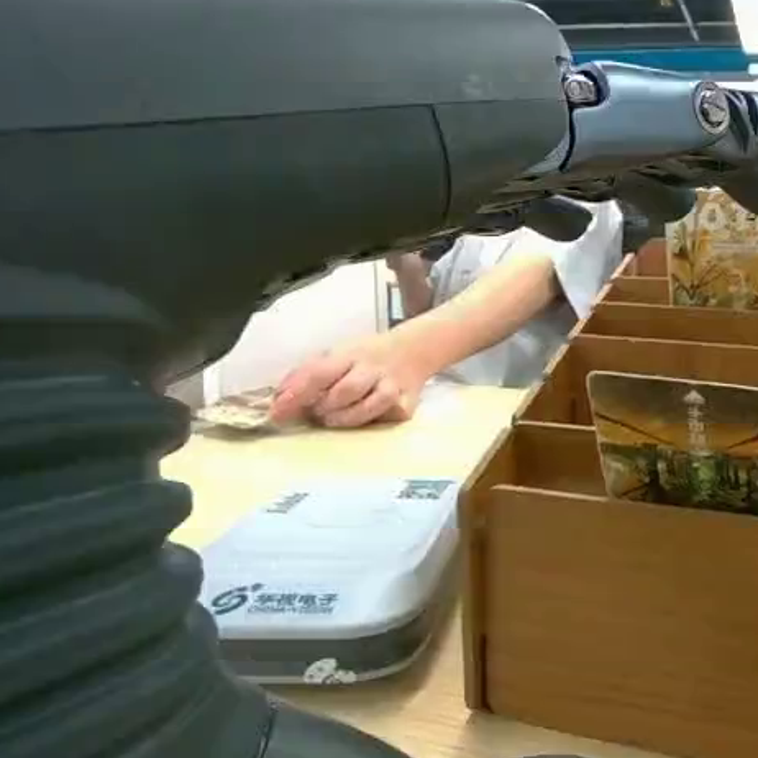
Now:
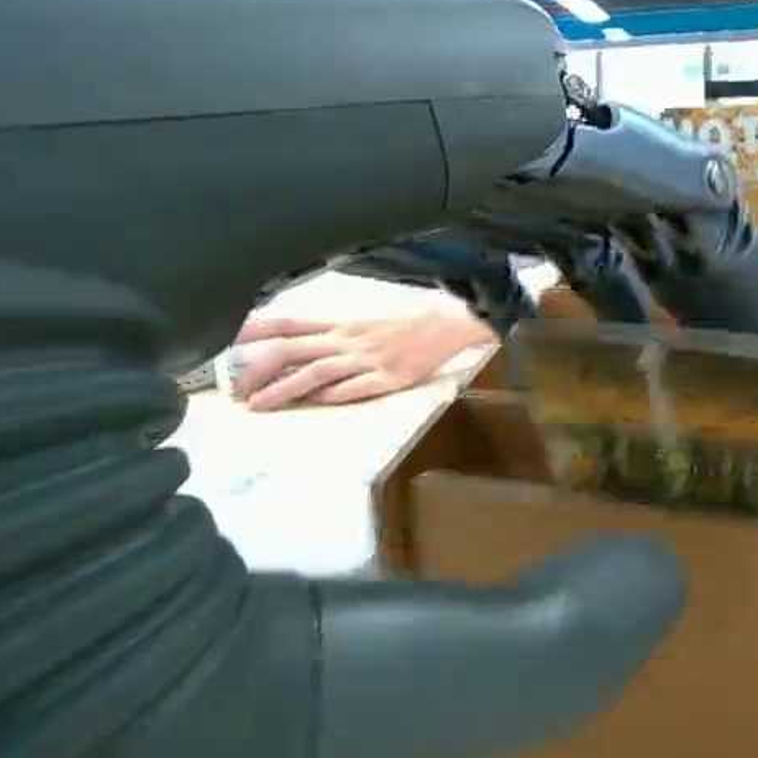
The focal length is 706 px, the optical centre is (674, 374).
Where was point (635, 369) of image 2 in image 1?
[681, 403]
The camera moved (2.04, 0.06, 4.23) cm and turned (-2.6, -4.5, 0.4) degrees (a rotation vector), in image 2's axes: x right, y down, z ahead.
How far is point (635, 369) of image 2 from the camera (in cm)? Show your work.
Same point in image 1: (681, 403)
Lens distortion: small
Without the rotation = (681, 403) rotated by (2.6, 4.5, -0.4) degrees = (737, 371)
Parallax in x = 737 - 635 = 102 px
Pixels from centre = 737 - 674 = 63 px
Depth = (focal length * move right - pixels from centre * move ahead) / parallax = (706 * 2.04 - 63 * 4.23) / 102 = (1440.24 - 266.49) / 102 = 1173.75 / 102 = 11.5 cm
